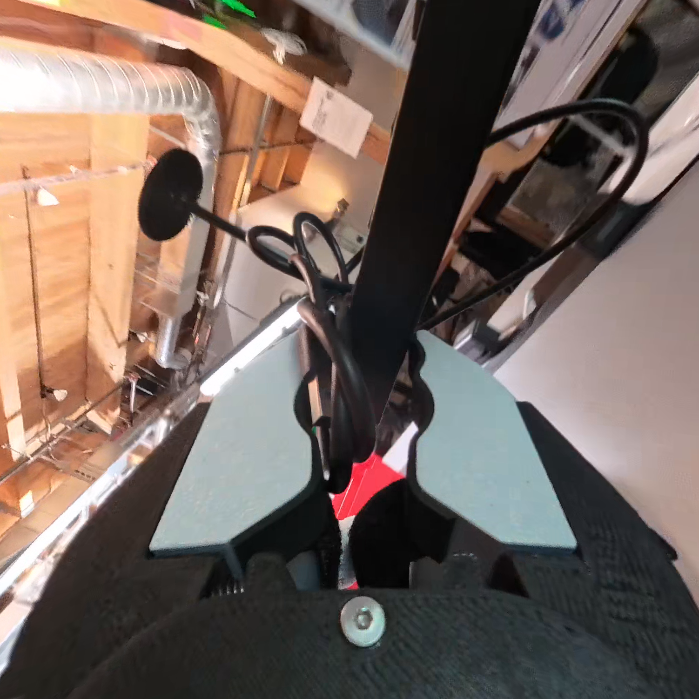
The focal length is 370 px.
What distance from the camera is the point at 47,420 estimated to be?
4.307 meters

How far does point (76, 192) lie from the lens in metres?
3.268

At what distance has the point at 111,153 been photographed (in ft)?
10.313

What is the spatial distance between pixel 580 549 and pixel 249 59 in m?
3.176

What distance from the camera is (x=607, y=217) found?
46.7 cm

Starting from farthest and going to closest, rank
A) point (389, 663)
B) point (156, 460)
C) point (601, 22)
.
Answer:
point (601, 22) → point (156, 460) → point (389, 663)

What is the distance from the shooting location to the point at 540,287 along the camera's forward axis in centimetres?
62.2

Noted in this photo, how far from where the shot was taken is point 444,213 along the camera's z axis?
9.2 cm

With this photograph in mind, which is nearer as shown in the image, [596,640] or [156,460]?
[596,640]

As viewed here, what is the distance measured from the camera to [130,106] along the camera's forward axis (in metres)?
2.251

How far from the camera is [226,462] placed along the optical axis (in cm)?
7.8

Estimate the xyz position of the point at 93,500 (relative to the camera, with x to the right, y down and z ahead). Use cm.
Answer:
(-287.7, 172.8, 434.5)

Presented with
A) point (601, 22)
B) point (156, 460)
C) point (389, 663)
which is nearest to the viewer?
point (389, 663)

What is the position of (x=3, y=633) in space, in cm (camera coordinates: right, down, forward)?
(-377.2, 312.7, 418.6)

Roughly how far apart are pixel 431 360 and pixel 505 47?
7.1cm

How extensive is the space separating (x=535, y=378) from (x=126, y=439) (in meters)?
5.345

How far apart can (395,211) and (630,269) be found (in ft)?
1.485

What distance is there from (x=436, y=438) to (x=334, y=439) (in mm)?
35

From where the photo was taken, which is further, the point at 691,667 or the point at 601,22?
the point at 601,22

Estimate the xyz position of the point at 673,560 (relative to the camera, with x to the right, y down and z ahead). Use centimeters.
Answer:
(20.4, 13.3, 22.0)

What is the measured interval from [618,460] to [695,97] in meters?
0.488

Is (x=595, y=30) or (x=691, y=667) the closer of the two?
(x=691, y=667)

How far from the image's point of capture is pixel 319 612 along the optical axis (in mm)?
49
